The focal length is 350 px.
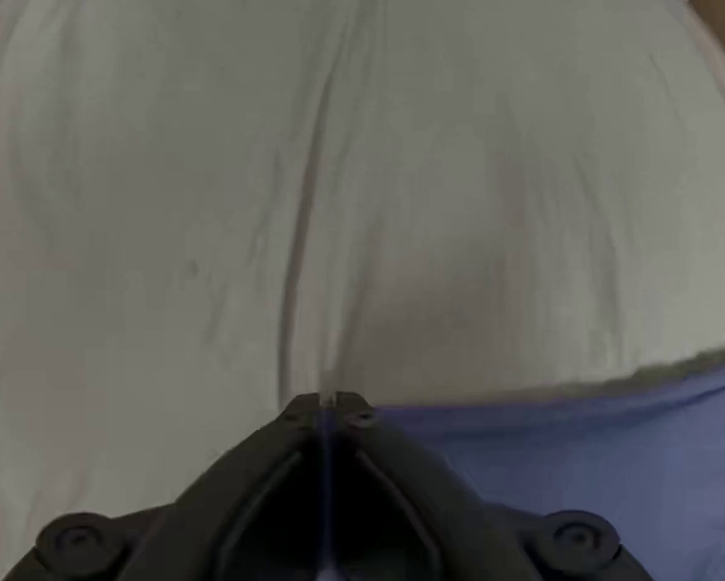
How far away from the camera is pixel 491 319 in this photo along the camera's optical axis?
0.448 feet

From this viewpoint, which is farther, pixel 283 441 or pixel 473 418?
pixel 473 418

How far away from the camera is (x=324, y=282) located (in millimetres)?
128

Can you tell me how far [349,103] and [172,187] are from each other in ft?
0.290

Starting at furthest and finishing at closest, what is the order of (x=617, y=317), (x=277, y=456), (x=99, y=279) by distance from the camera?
(x=617, y=317) > (x=99, y=279) > (x=277, y=456)

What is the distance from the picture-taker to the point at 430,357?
129 millimetres

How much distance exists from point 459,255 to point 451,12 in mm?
174

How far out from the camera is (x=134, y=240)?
11.8 centimetres

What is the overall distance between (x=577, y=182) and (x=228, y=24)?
213mm

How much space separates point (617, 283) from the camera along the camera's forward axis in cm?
15.4

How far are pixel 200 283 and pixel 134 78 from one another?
12.1cm

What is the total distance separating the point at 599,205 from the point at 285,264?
0.542 feet

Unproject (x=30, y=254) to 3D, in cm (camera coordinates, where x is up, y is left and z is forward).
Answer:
(1.1, 14.4, 10.7)

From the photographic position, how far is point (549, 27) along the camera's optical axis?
0.660 ft

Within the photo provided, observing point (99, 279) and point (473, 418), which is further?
point (473, 418)

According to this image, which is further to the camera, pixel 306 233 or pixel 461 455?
pixel 461 455

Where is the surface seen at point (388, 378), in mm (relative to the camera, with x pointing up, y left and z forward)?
(-32, -9, 125)

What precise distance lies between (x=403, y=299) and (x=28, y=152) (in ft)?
0.647

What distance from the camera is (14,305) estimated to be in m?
0.102

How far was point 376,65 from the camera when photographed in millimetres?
157

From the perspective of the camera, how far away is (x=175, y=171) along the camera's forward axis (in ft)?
0.416

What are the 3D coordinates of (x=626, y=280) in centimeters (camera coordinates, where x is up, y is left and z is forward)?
(0.1, -14.0, 15.5)

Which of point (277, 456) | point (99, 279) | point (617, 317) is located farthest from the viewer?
point (617, 317)
